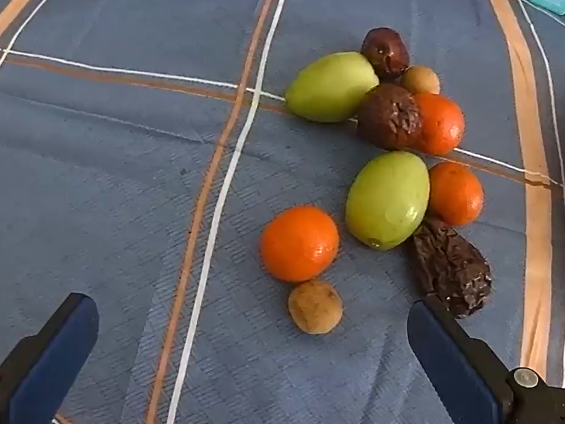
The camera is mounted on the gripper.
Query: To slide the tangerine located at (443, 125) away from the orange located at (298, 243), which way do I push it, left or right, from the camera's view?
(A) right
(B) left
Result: (A) right
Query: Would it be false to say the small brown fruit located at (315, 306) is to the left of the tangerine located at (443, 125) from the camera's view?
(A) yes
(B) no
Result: (B) no
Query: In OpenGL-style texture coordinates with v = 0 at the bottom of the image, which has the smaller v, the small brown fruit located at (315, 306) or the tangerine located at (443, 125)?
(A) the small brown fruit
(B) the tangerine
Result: (A) the small brown fruit
